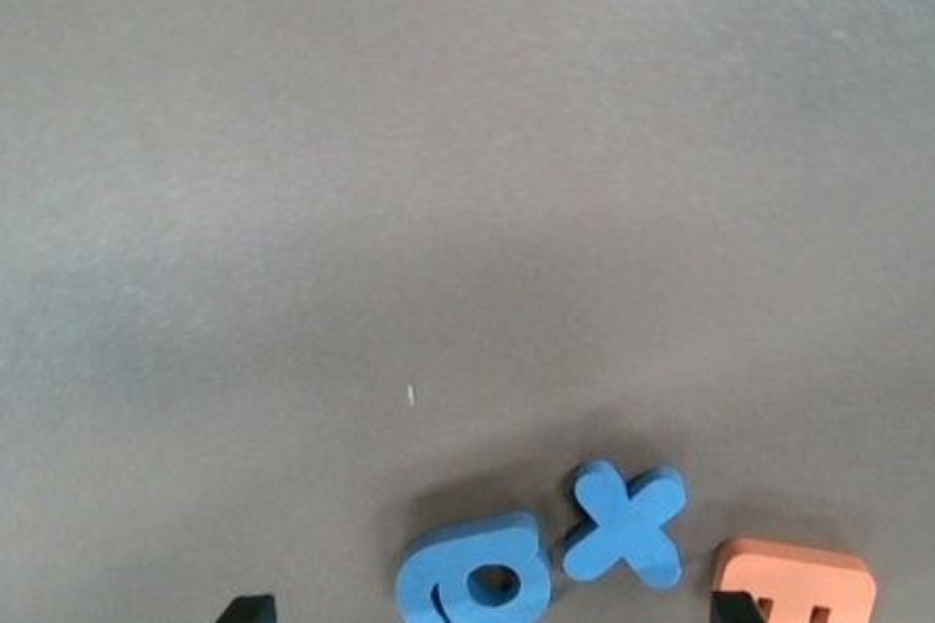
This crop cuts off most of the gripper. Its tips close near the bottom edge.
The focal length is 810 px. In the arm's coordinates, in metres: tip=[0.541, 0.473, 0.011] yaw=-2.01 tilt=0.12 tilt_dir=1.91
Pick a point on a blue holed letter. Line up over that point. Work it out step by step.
Blue holed letter: pixel (446, 592)
Going straight down, the gripper lands at: (496, 600)
Error right in the image: about -0.011 m
Error up in the image: about 0.002 m
Image right, in the arm's axes = (cos(yaw), sin(yaw)) = (cos(-2.01), sin(-2.01)) = (-0.425, -0.905)
Image up, in the arm's axes = (-sin(yaw), cos(yaw)) = (0.905, -0.425)
Move = error right * image right + error up * image up = -0.011 * (-0.425, -0.905) + 0.002 * (0.905, -0.425) = (0.006, 0.009) m
Goal = tip + move = (0.541, 0.473) + (0.006, 0.009) = (0.547, 0.482) m
Distance to move = sqrt(0.006^2 + 0.009^2) = 0.011 m
Lined up before moving (within 0.02 m)? 0.011 < 0.02, so yes
